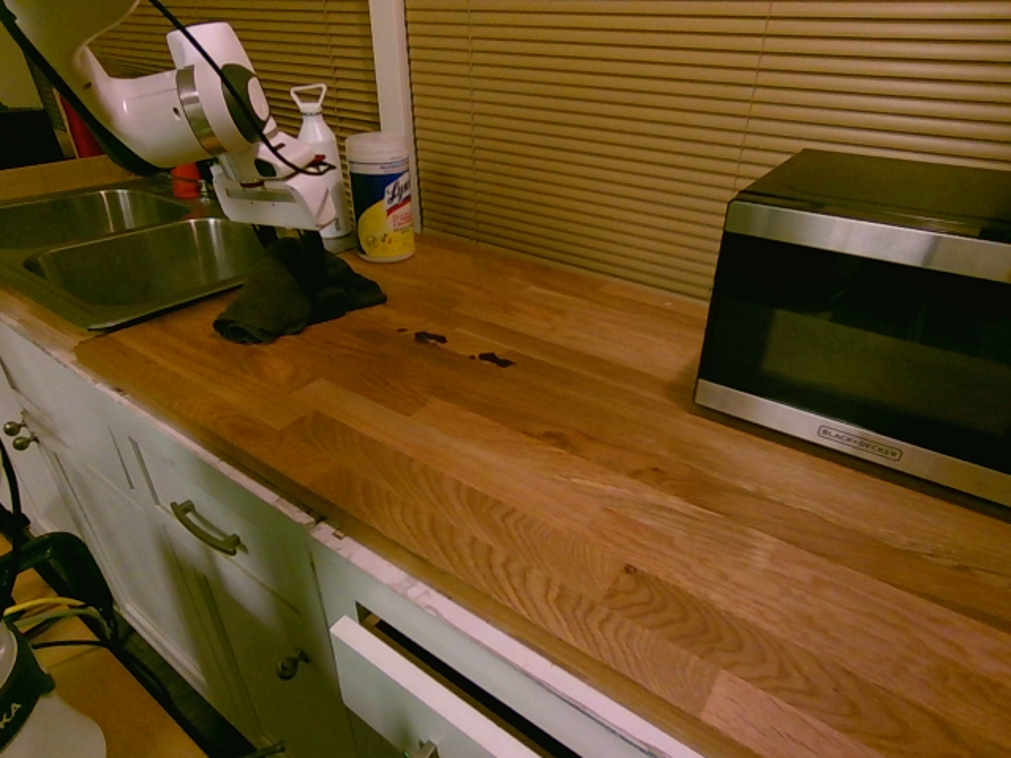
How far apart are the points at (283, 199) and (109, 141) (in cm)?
21.0
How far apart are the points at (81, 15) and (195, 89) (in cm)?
17.1
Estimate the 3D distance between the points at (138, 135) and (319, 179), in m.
0.211
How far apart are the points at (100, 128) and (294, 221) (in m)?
0.244
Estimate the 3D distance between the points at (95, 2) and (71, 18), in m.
0.030
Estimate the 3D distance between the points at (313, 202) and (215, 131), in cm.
14.9
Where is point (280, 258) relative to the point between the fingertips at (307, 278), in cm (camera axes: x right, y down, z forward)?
-4.0, -3.1, -0.3
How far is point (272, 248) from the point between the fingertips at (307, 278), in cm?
6.5
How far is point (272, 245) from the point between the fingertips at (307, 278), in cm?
6.8
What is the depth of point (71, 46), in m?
0.538
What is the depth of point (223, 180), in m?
0.873
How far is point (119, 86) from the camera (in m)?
0.669
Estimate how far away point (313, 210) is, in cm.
81.5
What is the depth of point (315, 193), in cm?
81.4
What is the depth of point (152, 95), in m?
0.669
